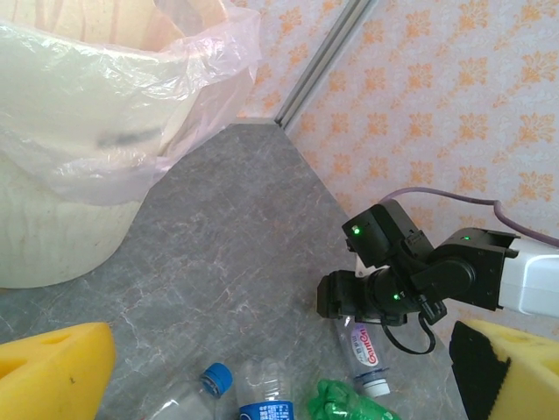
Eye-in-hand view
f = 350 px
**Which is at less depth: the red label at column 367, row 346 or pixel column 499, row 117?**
The red label at column 367, row 346.

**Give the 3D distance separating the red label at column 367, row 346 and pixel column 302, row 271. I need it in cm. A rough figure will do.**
Roughly 16 cm.

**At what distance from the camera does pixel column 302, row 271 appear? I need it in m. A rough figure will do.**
Roughly 0.58 m.

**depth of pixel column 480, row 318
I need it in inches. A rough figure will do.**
Roughly 26 in.

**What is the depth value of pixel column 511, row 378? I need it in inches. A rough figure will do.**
Roughly 3 in.

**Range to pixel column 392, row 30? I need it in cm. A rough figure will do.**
Roughly 69 cm.

